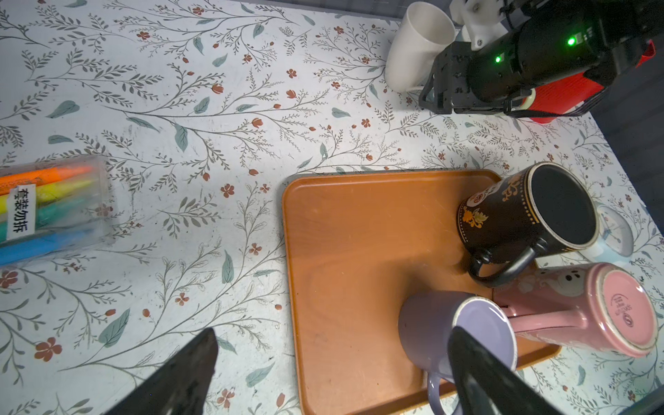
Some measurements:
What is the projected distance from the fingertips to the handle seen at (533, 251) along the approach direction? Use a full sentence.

The fingertips would come level with the handle seen at (533, 251) after a forward move of 5.9 inches.

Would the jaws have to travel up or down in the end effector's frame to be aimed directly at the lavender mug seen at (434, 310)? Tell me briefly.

Go down.

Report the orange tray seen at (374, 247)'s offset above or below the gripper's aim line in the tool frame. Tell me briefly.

The gripper should go 3.9 inches down.

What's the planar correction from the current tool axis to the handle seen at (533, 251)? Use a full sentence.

It's 9.0 inches right and 2.8 inches down in the gripper's frame.

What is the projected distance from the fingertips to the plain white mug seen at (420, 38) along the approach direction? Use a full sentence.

The fingertips would come level with the plain white mug seen at (420, 38) after a forward move of 13.0 inches.

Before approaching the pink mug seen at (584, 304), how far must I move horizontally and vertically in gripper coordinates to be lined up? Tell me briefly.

Move 10.2 inches right and 4.0 inches down.

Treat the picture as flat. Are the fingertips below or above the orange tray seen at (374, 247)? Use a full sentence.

In the picture, the fingertips are below the orange tray seen at (374, 247).

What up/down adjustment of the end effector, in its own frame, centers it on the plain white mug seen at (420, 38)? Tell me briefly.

Move the gripper 5.6 inches up.

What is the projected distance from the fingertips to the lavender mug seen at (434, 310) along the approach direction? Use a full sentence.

The fingertips would come level with the lavender mug seen at (434, 310) after a forward move of 4.5 inches.

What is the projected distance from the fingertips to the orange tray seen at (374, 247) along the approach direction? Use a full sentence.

The fingertips would come level with the orange tray seen at (374, 247) after a forward move of 7.8 inches.

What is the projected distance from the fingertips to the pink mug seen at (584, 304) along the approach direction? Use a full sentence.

The fingertips would come level with the pink mug seen at (584, 304) after a forward move of 4.2 inches.

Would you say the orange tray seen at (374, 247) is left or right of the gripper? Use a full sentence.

To reach the orange tray seen at (374, 247), the hand has to go right.

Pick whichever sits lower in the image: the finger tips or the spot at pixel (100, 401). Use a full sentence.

In the image, the spot at pixel (100, 401) appears lower than the finger tips.

